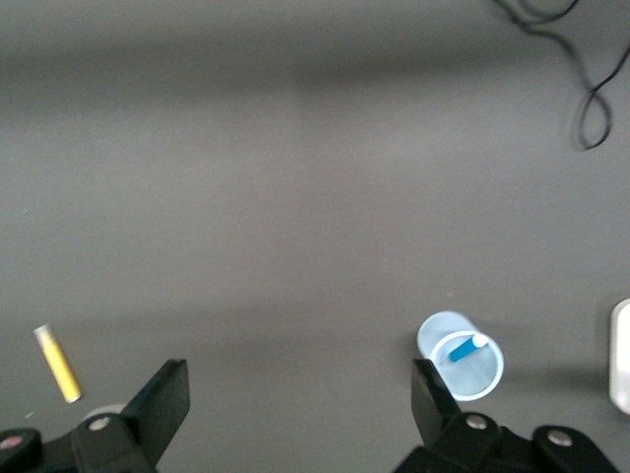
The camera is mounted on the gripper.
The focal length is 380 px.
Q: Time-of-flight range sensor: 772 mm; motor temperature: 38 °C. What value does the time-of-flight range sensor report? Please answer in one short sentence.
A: The time-of-flight range sensor reports 772 mm.
Q: Does the yellow marker seen at x=59, y=364 fall at a range of less than 40 inches from the camera?
A: Yes.
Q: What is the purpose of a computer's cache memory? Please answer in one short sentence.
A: Cache memory stores frequently used data so that the processor can access it quickly.
Q: Give me the depth of pixel x=324, y=334.
A: About 22.7 inches.
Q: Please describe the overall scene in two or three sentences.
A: The photo shows a plain grey surface with black gripper fingers reaching in from the bottom edge. A yellow cylindrical object with a white end lies on the left, and a pale translucent cup holding a blue and white object is on the right. A dark cable curls in the upper right corner, and part of a white object is visible at the right edge.
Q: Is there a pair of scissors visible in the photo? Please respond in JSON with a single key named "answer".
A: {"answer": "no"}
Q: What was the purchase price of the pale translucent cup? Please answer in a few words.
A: The photo cannot show that.
